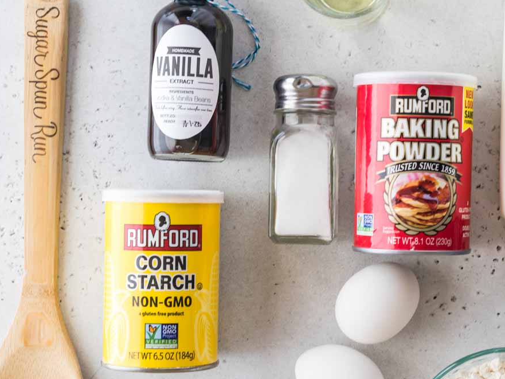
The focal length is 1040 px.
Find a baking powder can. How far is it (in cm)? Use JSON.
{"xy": [414, 161], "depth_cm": 61.2}
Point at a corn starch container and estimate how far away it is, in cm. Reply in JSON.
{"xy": [162, 280], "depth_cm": 61.6}
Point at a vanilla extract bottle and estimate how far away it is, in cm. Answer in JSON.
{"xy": [191, 71], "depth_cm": 62.0}
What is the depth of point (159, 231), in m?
0.614
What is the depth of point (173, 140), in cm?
62.5
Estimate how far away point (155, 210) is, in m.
0.612
